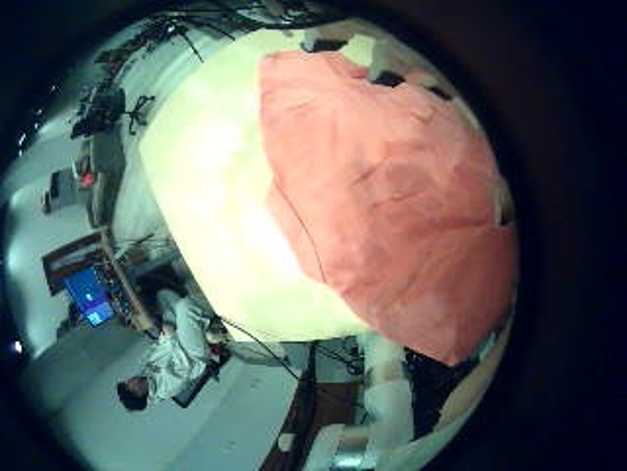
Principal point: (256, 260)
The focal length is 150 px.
In this image, the depth of the spot at pixel column 167, row 295 is roughly 43 inches.
Comparing the spot at pixel column 128, row 214 and the spot at pixel column 281, row 152, the smaller distance from the camera belongs to the spot at pixel column 281, row 152.
The distance from the camera to the spot at pixel column 247, row 212 comes out to 11 inches.
Comparing how far the spot at pixel column 251, row 209 and the spot at pixel column 261, row 393 are from the camera, the farther is the spot at pixel column 261, row 393.
